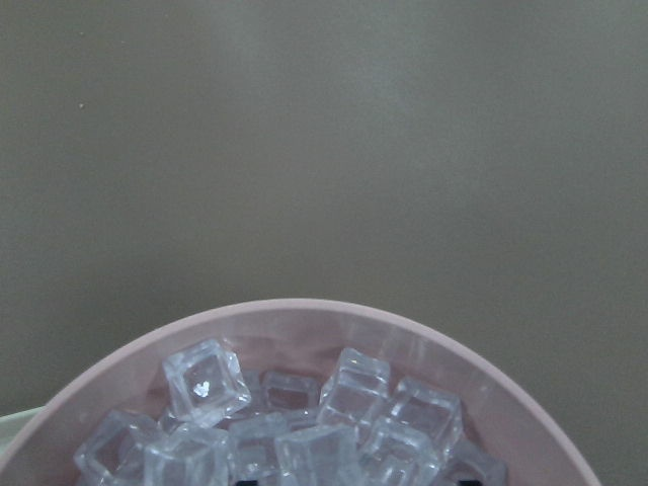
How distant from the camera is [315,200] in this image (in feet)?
0.907

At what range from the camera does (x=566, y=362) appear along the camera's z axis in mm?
250

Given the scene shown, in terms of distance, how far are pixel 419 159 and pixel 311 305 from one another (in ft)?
0.368

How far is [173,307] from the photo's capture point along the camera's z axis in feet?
0.828

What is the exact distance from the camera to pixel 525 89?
0.308 meters

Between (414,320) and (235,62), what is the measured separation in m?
0.200

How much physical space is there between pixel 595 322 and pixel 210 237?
0.718 feet

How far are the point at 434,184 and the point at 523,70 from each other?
0.357 ft

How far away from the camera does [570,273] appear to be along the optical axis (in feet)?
0.875

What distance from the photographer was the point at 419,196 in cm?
28.0

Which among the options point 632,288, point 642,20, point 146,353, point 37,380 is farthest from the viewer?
point 642,20

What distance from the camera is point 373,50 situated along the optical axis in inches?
12.39

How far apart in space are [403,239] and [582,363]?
0.115 metres

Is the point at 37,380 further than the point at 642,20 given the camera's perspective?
No

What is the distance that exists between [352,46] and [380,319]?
186 millimetres

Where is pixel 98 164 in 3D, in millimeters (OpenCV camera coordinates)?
(-134, -48, 279)

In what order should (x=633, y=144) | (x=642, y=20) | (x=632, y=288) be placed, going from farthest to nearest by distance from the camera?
(x=642, y=20) → (x=633, y=144) → (x=632, y=288)

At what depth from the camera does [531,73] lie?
1.026ft

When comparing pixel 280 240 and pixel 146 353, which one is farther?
pixel 280 240

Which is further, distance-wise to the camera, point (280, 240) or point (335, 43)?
point (335, 43)

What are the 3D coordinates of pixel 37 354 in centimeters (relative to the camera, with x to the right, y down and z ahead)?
(-14.7, 5.6, 24.1)

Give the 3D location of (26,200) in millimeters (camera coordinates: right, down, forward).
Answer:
(-171, -26, 270)

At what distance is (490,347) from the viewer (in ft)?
0.824
